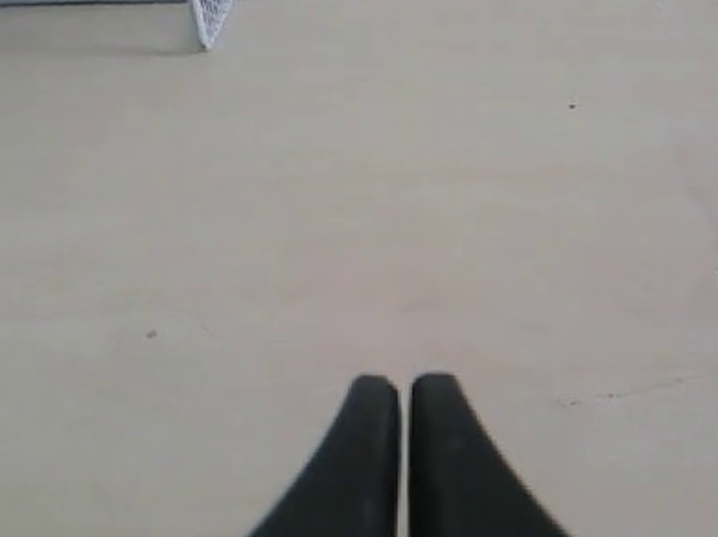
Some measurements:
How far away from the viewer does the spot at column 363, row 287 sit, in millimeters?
408

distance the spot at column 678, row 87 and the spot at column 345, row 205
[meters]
0.217

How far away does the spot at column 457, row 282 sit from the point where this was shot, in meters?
0.404

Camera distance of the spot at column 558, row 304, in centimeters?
38.7

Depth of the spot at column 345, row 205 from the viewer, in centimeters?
45.6

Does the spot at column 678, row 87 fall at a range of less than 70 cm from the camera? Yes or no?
Yes.

